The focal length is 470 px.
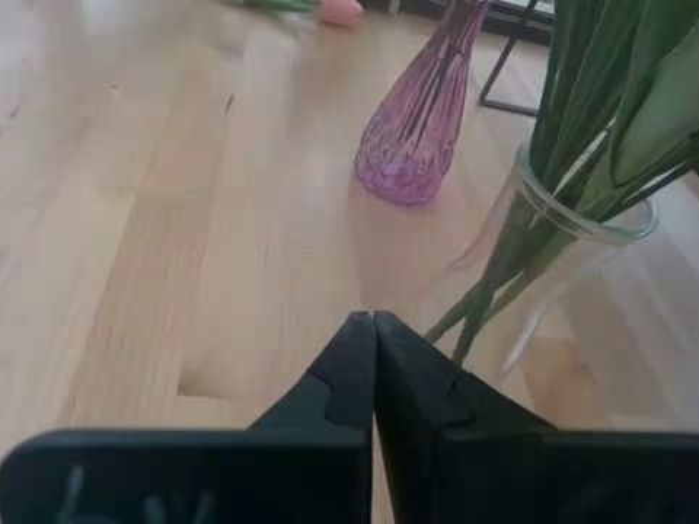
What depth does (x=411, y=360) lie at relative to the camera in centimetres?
8.1

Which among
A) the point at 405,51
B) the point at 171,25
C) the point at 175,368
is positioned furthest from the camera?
the point at 405,51

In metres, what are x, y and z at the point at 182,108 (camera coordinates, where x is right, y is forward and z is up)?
(-0.127, 0.355, 0.117)

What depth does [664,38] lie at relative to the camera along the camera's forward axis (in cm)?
9.6

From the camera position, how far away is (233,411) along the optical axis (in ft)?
0.714

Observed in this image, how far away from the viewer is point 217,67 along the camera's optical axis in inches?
15.87

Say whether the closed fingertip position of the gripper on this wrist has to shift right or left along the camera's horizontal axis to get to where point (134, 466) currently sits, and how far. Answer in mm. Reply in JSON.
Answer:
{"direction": "left", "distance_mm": 21}

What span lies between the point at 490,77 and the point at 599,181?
1.401 feet

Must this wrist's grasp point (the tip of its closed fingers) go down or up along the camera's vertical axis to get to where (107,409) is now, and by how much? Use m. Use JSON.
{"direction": "down", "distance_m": 0.047}

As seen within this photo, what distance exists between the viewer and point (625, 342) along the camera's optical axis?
1.029 feet

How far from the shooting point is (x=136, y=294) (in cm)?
24.3

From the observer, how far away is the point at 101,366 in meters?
0.214

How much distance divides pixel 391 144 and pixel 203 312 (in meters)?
0.168

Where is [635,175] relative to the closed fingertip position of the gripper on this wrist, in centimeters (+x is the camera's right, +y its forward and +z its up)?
(6.2, 0.5, 3.9)

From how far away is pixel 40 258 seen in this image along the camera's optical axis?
0.241 metres

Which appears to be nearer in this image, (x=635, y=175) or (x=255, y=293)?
(x=635, y=175)

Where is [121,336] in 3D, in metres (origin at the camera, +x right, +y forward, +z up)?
(-0.111, 0.226, -0.036)

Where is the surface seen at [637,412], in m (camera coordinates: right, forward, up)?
(0.165, 0.279, -0.087)

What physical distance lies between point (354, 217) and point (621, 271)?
0.206 metres

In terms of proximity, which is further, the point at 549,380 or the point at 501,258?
the point at 549,380

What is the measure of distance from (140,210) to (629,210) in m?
0.251

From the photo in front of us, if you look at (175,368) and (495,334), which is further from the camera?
(175,368)

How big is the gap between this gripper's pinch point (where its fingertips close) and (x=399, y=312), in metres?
0.173

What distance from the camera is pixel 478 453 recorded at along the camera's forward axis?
0.168 feet

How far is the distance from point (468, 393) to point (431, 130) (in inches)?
10.41

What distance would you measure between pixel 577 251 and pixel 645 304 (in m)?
0.242

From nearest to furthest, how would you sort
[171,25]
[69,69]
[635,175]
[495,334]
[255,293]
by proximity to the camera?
[635,175] → [495,334] → [255,293] → [69,69] → [171,25]
